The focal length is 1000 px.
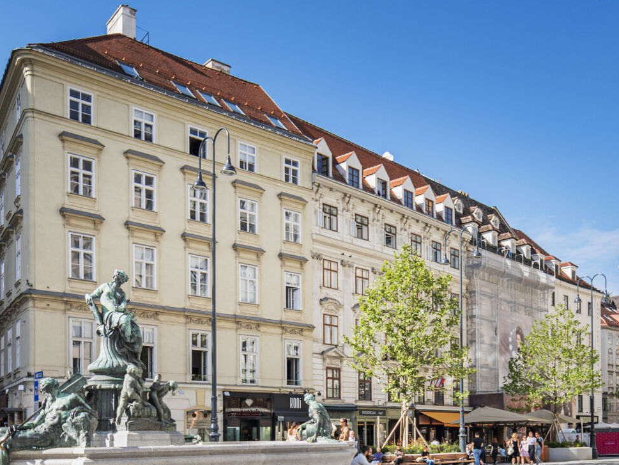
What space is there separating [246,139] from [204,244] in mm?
6079

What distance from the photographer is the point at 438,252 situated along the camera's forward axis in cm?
6349

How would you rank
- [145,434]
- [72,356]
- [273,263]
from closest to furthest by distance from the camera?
[145,434] → [72,356] → [273,263]

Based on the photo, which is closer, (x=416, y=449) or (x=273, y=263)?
(x=416, y=449)

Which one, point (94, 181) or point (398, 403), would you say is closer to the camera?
point (94, 181)

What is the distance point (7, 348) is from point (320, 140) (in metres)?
19.9

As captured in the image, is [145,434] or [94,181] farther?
[94,181]

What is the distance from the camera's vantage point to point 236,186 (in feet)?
155

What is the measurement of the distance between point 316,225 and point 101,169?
13888 mm

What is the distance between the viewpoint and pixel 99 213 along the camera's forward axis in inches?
1648

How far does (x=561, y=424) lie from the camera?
70181 millimetres

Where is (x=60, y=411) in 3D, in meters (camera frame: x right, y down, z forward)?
(-3.84, 2.75, 16.26)

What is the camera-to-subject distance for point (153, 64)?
1874 inches

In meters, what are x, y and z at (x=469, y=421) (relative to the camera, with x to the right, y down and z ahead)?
(7.45, 8.66, 46.80)

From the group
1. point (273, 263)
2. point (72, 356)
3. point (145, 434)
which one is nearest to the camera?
point (145, 434)

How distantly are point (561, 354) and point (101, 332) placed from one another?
5051cm

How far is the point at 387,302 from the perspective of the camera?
151ft

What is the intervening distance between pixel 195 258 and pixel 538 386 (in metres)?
28.6

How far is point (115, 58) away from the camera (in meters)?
44.4

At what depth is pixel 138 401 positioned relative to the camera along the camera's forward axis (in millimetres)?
17339

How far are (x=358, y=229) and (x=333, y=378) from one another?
28.6ft

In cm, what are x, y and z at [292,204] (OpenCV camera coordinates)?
(-80, -144, 5080)

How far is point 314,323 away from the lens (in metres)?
51.2
